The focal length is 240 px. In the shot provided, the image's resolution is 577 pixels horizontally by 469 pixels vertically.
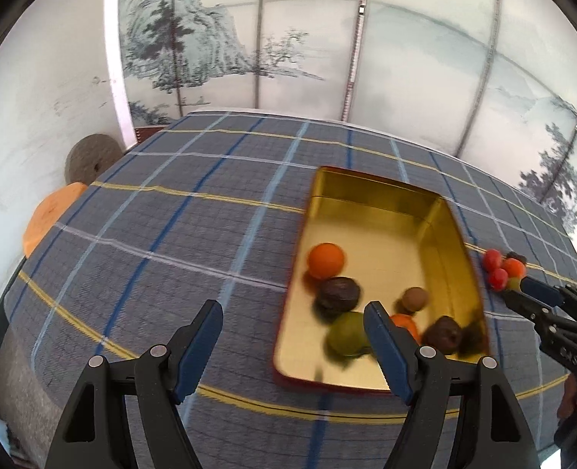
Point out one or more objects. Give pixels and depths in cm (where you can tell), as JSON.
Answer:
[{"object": "orange", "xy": [406, 323]}, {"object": "tablecloth", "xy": [176, 250], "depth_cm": 23.4}, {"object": "gold tin", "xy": [371, 202], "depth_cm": 29.3}, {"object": "small brown fruit", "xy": [415, 298], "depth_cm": 18.8}, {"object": "painted screen", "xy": [249, 51], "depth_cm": 84.6}, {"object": "green fruit", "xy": [345, 334], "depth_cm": 15.5}]

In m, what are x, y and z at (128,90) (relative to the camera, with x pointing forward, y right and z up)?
(1.061, -1.059, 0.959)

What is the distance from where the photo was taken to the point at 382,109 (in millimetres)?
739

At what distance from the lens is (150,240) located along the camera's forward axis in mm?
241

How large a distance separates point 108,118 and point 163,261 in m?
1.621

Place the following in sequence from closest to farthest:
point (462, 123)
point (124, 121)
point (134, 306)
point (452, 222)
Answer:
point (134, 306)
point (452, 222)
point (462, 123)
point (124, 121)

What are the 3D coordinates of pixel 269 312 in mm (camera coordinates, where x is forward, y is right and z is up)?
(195, -16, -67)

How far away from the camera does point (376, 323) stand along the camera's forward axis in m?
0.090

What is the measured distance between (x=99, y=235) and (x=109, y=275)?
79mm

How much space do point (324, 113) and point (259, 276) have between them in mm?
846

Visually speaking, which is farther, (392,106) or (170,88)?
(170,88)

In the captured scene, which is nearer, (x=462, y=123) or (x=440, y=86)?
(x=440, y=86)

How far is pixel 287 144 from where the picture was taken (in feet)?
1.359

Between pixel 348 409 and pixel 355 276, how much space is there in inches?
5.03

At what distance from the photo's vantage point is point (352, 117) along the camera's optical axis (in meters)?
0.799

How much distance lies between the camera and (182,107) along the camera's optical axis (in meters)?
1.129

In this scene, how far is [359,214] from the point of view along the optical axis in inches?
11.25

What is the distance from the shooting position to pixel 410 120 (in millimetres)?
729
